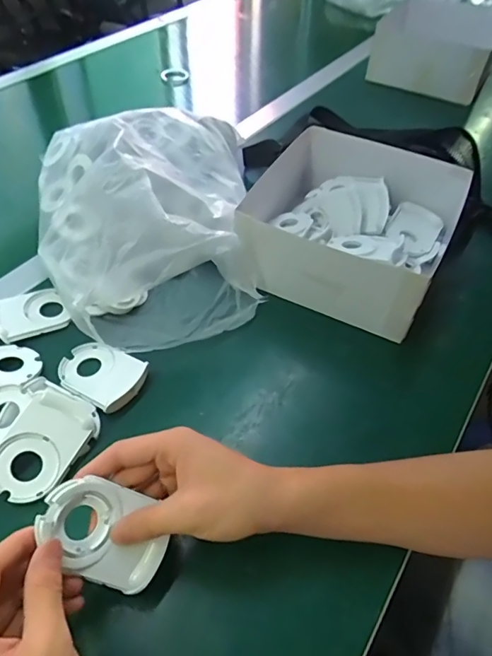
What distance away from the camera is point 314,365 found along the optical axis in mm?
464

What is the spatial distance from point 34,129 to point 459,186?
6.737 feet

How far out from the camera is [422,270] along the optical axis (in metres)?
0.533

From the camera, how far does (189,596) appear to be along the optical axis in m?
0.325

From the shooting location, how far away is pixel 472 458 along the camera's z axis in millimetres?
342

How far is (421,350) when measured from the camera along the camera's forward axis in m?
0.479

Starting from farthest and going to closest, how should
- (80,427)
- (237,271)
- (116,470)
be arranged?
(237,271)
(80,427)
(116,470)

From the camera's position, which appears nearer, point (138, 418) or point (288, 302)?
point (138, 418)

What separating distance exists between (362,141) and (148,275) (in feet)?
1.002

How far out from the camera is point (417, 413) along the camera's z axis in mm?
454

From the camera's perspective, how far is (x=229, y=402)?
42.8cm

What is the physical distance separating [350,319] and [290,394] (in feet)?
0.358

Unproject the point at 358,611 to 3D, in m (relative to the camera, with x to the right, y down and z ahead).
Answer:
(0.076, 0.193, 0.316)

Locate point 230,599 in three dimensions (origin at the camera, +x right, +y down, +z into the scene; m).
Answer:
(-0.011, 0.190, 0.325)

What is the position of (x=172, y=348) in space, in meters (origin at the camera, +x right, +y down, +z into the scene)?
(-0.072, 0.020, 0.455)

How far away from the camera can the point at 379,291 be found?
17.33 inches

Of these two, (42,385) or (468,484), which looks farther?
(42,385)

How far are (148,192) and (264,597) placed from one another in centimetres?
35.0

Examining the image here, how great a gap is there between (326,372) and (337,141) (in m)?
0.299

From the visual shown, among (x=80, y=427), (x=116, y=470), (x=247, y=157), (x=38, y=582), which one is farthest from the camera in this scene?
(x=247, y=157)

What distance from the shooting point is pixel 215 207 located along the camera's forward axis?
0.489 m

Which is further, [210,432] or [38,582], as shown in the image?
[210,432]

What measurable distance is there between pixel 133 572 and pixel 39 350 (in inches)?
9.49
